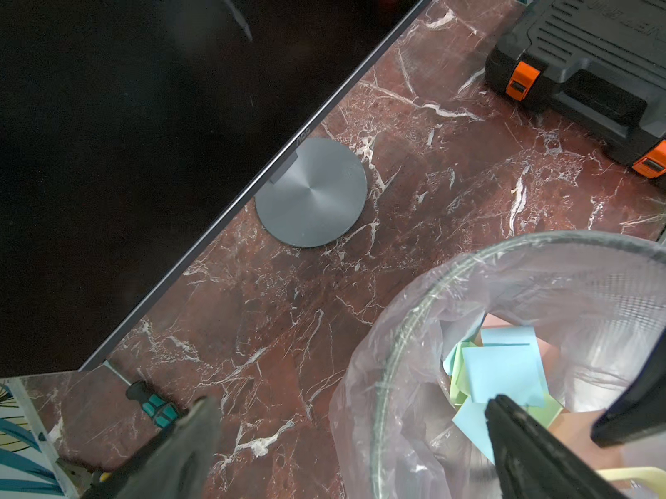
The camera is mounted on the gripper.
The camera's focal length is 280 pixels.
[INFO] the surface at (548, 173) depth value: 44.3 cm
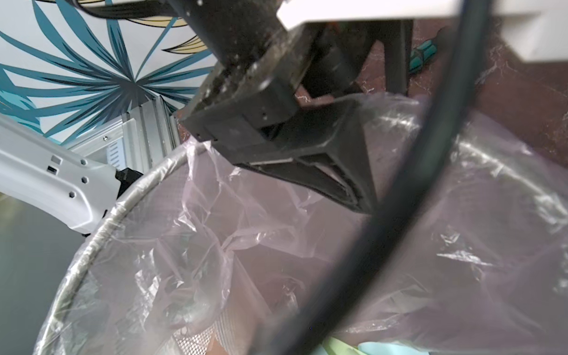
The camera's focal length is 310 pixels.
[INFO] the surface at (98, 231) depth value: 15.6 cm
